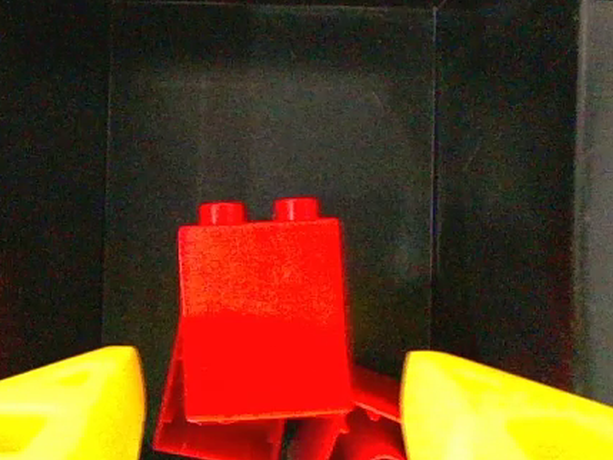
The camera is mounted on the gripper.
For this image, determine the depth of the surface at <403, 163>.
Approximately 0.168m.
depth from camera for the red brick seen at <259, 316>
Approximately 0.112m.
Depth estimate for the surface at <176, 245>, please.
Approximately 0.163m.
